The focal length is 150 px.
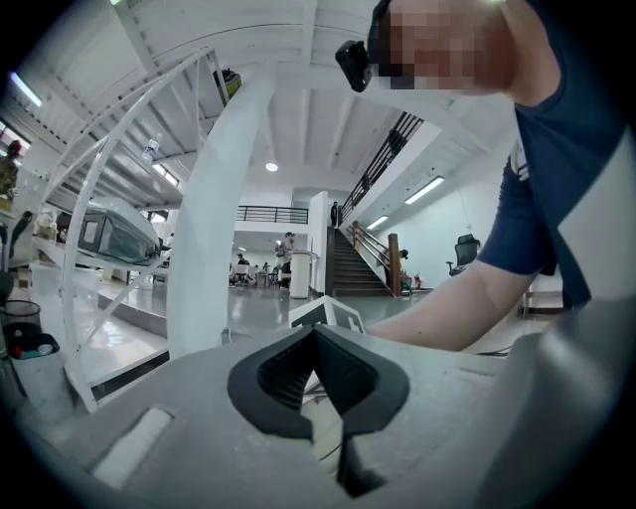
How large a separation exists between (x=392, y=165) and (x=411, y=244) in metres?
2.295

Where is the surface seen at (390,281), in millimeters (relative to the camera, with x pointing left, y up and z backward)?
(-1593, -629, -3023)

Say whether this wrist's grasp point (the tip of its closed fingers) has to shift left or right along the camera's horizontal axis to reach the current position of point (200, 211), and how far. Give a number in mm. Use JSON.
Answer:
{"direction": "left", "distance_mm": 555}

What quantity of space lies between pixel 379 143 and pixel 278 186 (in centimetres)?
471.6

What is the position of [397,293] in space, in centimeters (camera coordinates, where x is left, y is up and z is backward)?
(-169.2, -85.1, -283.1)

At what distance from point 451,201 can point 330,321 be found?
410.1 cm

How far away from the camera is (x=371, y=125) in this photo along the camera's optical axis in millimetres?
4124

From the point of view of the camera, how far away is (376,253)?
3961mm

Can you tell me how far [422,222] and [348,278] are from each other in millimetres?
2626

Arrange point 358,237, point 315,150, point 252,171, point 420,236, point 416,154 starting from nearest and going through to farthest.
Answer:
point 416,154 < point 420,236 < point 358,237 < point 315,150 < point 252,171

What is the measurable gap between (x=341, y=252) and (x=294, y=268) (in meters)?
2.305

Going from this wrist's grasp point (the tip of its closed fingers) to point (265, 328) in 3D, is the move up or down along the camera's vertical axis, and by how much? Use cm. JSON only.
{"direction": "down", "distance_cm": 42.4}

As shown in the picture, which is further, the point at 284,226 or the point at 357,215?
the point at 284,226

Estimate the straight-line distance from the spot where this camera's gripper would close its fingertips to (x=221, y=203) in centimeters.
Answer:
82.0

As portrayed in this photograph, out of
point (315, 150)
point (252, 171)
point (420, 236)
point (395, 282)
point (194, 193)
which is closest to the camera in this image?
point (194, 193)

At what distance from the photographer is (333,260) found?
9.224ft

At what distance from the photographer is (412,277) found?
3858mm

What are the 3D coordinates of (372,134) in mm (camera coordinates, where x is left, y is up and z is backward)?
(-2053, 4370, -4497)

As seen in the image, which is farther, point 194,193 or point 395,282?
point 395,282

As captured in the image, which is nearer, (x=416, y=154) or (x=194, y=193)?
(x=194, y=193)

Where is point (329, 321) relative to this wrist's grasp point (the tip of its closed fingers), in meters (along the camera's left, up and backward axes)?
(-0.004, -0.010, -0.020)

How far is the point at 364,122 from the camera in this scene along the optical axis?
4052mm

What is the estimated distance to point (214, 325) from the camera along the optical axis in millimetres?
628

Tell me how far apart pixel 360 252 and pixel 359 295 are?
2.151 meters

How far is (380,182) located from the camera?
3473 mm

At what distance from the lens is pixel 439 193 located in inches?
115.14

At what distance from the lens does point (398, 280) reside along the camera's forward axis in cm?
286.2
